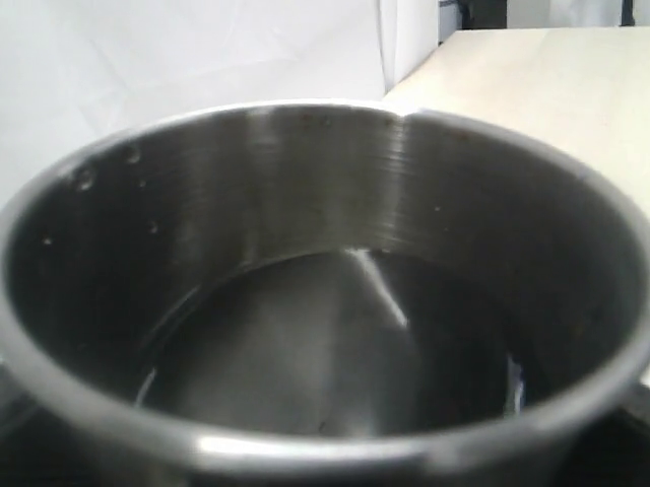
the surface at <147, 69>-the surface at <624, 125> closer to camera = The surface at <147, 69>
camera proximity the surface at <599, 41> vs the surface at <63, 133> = The surface at <63, 133>
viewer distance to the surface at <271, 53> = 55cm
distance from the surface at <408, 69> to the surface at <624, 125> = 35cm
